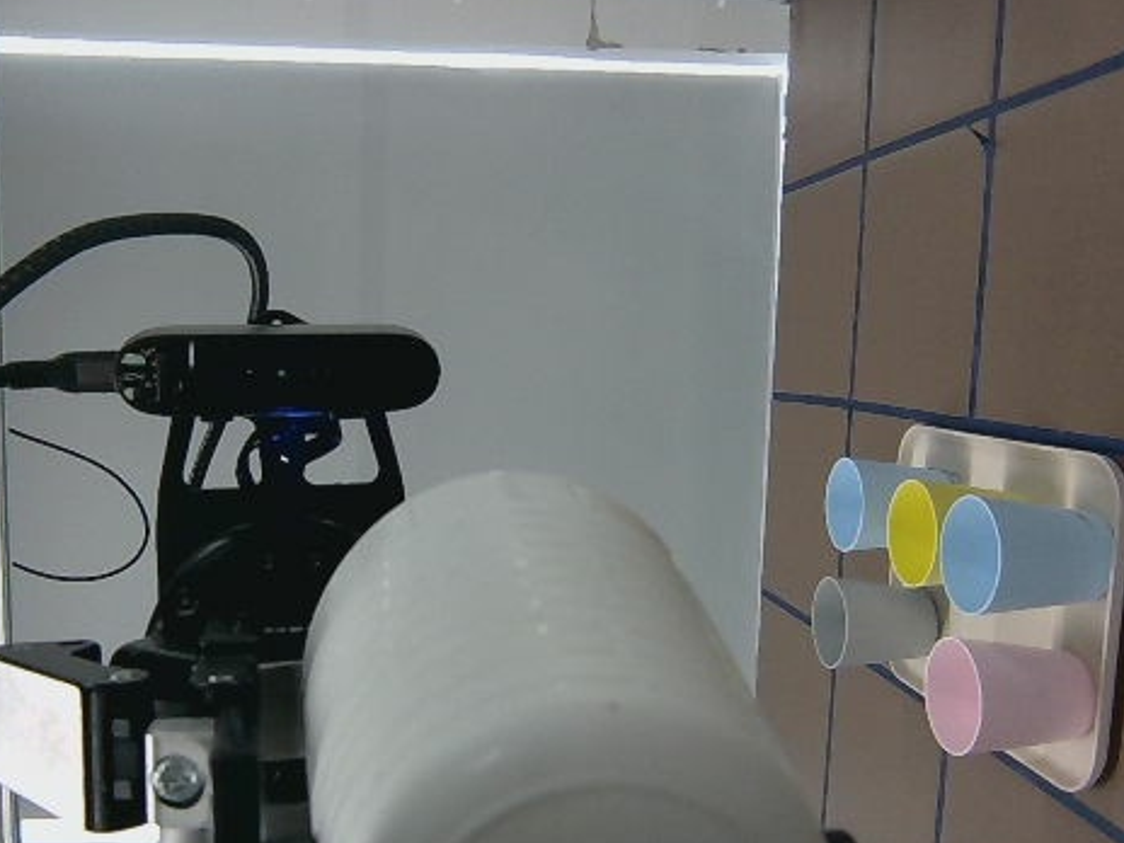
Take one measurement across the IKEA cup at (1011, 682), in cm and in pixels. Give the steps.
Actual size: about 6.4 cm
Edge pixels: (1011, 645), (1011, 747)
Size in pixels = 747 - 645 = 102 px
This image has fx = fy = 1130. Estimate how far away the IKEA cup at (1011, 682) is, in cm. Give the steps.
Depth = focal length * actual size / size in pixels = 1130 * 6.4 / 102 = 70.9 cm
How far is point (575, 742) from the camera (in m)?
0.123
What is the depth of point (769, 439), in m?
1.344
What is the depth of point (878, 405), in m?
1.041
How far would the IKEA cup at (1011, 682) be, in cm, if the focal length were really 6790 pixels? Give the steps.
Depth = focal length * actual size / size in pixels = 6790 * 6.4 / 102 = 426.0 cm
